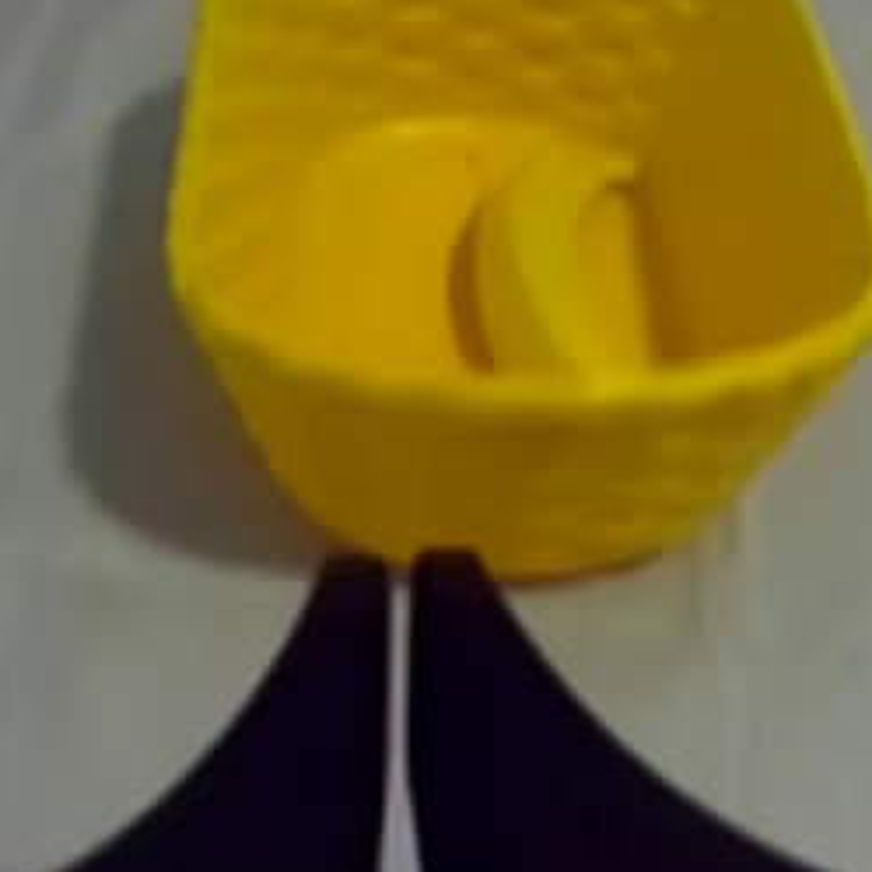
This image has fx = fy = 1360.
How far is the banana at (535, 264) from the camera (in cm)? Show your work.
True size ≈ 5.9 cm
Opposite edges: (478, 269), (635, 256)
Apparent size = sqrt((635 - 478)^2 + (269 - 256)^2) = 158 px
Depth = focal length * true size / apparent size = 1360 * 5.9 / 158 = 50.8 cm
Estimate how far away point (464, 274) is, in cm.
49.5
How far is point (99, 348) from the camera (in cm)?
47.8
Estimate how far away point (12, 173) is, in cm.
53.9
